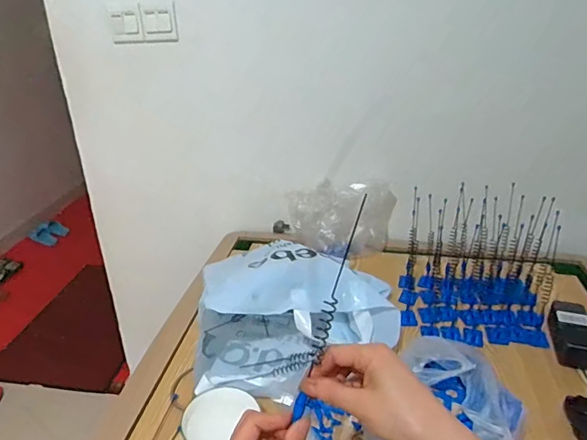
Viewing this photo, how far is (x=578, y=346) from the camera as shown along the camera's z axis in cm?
80.1

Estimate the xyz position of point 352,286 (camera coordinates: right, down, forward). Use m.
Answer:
(0.105, 0.118, 0.824)

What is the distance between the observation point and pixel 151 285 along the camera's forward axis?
1.43 m

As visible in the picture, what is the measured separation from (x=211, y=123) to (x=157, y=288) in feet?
1.78

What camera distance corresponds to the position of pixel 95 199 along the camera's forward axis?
1425 millimetres

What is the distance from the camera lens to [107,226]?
143.6 cm

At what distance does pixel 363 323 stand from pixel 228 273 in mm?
263

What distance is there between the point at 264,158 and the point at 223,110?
0.626 feet

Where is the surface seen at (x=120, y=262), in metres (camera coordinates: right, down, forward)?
(-0.556, 0.135, 1.442)

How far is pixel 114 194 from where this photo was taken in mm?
1431

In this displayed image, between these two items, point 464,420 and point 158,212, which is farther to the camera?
point 158,212

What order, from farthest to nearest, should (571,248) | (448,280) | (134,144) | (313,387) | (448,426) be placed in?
(134,144) > (571,248) > (448,280) > (313,387) > (448,426)

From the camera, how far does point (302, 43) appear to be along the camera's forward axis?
1271 mm

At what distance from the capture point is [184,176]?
1.40 m

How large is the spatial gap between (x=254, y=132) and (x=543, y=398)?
0.96m

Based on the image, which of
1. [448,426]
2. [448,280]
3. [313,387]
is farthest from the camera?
[448,280]

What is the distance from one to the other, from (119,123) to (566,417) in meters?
1.28

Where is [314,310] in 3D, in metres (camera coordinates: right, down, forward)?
(0.034, 0.154, 0.780)

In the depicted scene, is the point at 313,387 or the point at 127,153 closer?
the point at 313,387

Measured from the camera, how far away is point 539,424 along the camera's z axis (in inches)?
27.63

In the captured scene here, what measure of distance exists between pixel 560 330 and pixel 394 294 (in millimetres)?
304

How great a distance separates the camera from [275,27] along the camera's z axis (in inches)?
50.07

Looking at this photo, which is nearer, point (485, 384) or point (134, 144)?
point (485, 384)
